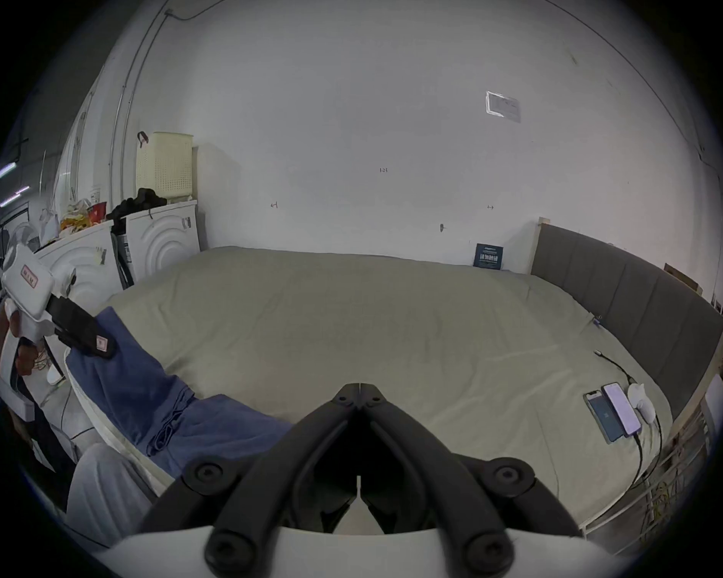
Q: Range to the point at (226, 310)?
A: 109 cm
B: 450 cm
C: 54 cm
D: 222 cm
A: C
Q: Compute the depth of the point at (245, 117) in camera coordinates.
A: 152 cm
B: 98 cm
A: B
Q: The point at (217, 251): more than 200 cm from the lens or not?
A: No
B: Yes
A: A
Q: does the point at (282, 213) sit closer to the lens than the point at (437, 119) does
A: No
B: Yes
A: A
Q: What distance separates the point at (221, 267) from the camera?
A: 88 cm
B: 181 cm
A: A
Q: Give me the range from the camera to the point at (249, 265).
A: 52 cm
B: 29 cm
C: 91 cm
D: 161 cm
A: C
